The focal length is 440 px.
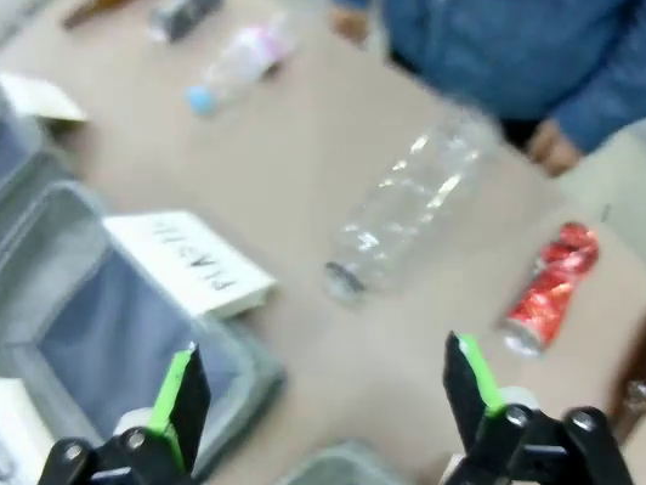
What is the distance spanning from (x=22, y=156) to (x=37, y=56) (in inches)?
7.93

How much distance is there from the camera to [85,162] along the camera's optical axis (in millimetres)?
482

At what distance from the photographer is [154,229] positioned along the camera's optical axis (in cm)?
36.3

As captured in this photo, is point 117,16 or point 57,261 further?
point 117,16

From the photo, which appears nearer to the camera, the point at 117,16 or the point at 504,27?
the point at 504,27

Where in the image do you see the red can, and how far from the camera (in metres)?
(549, 288), 0.367 metres

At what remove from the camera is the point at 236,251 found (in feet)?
1.435

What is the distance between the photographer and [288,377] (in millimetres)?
392

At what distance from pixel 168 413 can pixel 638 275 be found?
496 mm

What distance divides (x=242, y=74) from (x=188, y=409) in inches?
18.71

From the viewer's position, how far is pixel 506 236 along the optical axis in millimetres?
430

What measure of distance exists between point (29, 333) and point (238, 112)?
353mm

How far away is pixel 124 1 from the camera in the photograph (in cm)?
57.6

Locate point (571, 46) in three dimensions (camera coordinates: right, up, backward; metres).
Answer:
(0.269, 0.211, -0.392)

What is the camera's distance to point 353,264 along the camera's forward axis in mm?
422

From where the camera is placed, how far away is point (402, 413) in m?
0.374

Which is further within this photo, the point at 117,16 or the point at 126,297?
the point at 117,16

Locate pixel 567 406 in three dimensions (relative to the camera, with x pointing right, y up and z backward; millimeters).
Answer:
(238, -157, -362)
